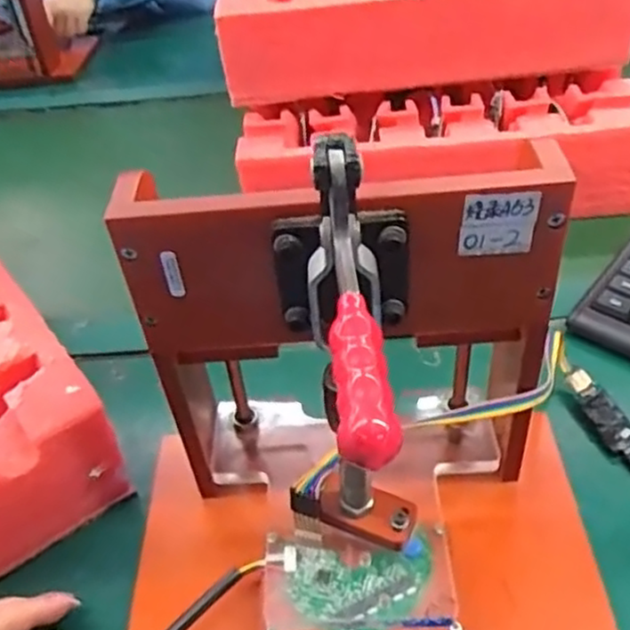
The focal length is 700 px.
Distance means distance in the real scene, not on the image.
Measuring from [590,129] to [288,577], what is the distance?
1.377 feet

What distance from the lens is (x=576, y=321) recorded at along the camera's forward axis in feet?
1.648

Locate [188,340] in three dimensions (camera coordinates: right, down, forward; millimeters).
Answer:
(-61, 12, 337)

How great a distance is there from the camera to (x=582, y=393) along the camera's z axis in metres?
0.462

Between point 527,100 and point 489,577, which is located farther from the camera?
point 527,100

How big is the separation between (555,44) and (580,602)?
0.443m

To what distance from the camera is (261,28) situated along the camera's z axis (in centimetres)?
57.5

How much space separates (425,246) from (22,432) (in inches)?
9.60

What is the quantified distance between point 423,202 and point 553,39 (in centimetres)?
39.5

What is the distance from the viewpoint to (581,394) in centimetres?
46.2

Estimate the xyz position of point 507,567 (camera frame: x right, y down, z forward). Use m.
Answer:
(0.103, 0.135, 0.384)

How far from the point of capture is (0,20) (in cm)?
104.0

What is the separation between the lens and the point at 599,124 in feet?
1.869

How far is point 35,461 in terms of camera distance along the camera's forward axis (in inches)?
14.98

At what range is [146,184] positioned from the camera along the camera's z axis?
1.016ft

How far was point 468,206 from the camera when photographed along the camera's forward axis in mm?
282

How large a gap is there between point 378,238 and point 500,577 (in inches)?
8.21

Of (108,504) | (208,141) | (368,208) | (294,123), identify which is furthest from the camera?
(208,141)

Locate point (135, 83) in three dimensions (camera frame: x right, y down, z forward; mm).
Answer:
(-274, -356, 1057)

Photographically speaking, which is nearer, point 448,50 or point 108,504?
point 108,504

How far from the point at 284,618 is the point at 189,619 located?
1.98 inches

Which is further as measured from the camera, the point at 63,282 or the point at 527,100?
the point at 63,282

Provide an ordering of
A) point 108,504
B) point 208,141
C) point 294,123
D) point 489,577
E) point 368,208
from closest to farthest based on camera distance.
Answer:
1. point 368,208
2. point 489,577
3. point 108,504
4. point 294,123
5. point 208,141
